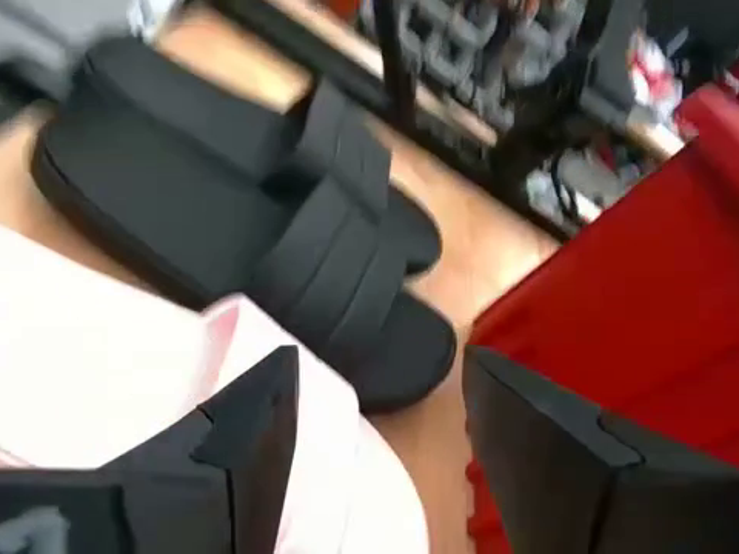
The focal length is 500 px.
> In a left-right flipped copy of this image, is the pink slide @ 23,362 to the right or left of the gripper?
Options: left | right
right
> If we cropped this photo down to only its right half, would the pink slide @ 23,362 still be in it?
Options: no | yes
no
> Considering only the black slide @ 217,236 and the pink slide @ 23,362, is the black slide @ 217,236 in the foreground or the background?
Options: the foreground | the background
the background
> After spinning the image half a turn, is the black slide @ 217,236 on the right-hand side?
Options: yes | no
yes
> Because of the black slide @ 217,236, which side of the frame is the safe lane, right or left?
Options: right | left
right
